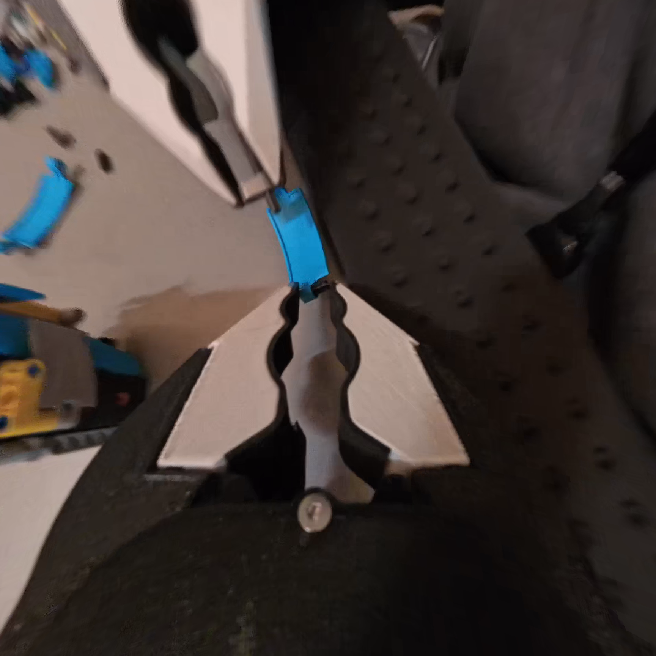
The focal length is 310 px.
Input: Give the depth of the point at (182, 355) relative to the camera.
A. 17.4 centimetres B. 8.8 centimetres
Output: A
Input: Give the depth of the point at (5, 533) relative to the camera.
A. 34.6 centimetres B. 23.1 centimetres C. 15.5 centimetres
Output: C
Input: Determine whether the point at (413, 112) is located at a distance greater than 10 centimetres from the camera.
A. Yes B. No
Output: A
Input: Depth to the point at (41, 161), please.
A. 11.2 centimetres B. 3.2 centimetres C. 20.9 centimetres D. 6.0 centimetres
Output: C
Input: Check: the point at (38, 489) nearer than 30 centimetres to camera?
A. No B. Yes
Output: B
